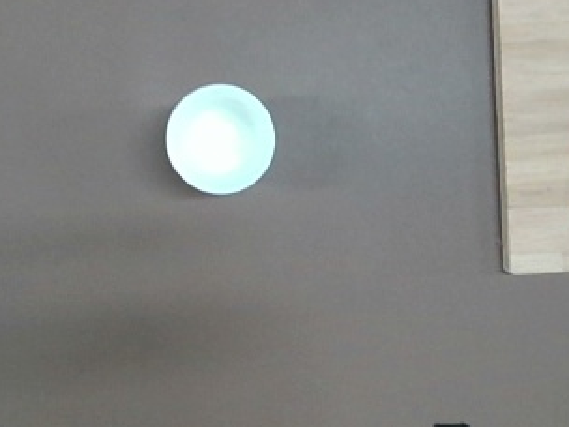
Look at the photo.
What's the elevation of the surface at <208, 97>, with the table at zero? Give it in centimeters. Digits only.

7.1

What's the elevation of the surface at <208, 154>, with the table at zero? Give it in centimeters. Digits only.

6.1

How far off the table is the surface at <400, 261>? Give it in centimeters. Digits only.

0.0

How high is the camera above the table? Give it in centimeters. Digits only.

59.0

